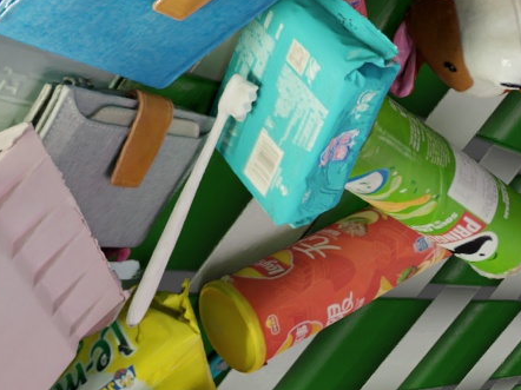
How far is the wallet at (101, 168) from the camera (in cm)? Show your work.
Edges: (29, 114), (177, 190)
Physical size across the view ≈ 9.2 cm
Size in pixels = √((177 - 29)² + (190 - 114)²) = 166 px
Focal length ≈ 1080 px
Distance from the camera = focal length × physical size / size in pixels = 1080 × 9.2 / 166 = 59.9 cm
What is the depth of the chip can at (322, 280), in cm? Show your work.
Edges: (210, 345), (408, 227)
Physical size across the view ≈ 17.8 cm
Size in pixels = √((408 - 210)² + (345 - 227)²) = 230 px
Distance from the camera = focal length × physical size / size in pixels = 1080 × 17.8 / 230 = 83.6 cm
